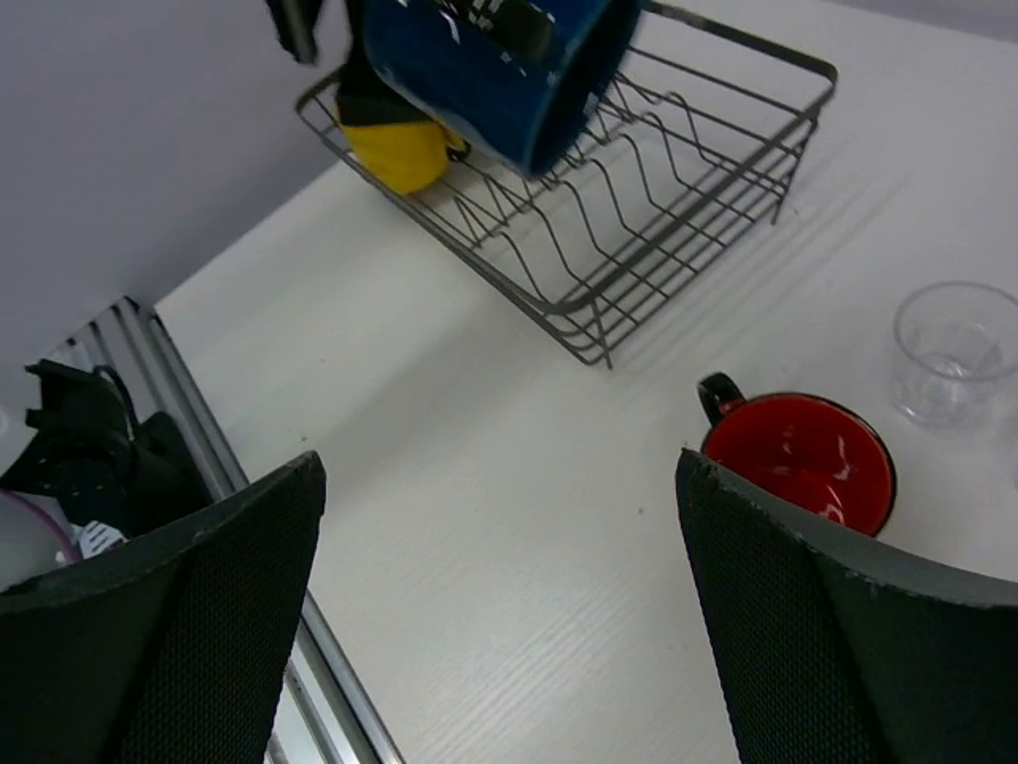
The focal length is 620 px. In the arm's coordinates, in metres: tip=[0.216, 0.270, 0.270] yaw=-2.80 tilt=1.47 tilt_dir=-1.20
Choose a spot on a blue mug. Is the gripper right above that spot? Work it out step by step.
Blue mug: at (514, 72)
Spot straight below the gripper: (636, 665)
Gap right in the picture ≈ 0.012 m (measured parallel to the ground, though from here the point appears left of the landing spot)
Gap up in the picture ≈ 0.134 m
Picture right, in the arm's axes = (cos(yaw), sin(yaw)) = (cos(-2.80), sin(-2.80)) = (-0.942, -0.335)
Picture up, in the arm's axes = (-sin(yaw), cos(yaw)) = (0.335, -0.942)
Move = gap right × picture right + gap up × picture up = 0.012 × (-0.942, -0.335) + 0.134 × (0.335, -0.942) = (0.034, -0.130) m
New position = tip + move = (0.216, 0.270) + (0.034, -0.130) = (0.250, 0.140) m
Distance to move = √(0.034² + (-0.130)²) = 0.134 m
Lined up (within 0.02 m)? 0.134 ≥ 0.02, so no
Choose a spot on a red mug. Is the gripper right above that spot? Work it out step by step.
Red mug: at (812, 452)
Spot straight below the gripper: (636, 665)
Gap right in the picture ≈ 0.114 m
Gap up in the picture ≈ 0.095 m
Picture right, in the arm's axes = (cos(yaw), sin(yaw)) = (cos(-2.80), sin(-2.80)) = (-0.942, -0.335)
Picture up, in the arm's axes = (-sin(yaw), cos(yaw)) = (0.335, -0.942)
Move = gap right × picture right + gap up × picture up = 0.114 × (-0.942, -0.335) + 0.095 × (0.335, -0.942) = (-0.076, -0.128) m
New position = tip + move = (0.216, 0.270) + (-0.076, -0.128) = (0.140, 0.142) m
Distance to move = √((-0.076)² + (-0.128)²) = 0.149 m
Lined up (within 0.02 m)? 0.149 ≥ 0.02, so no
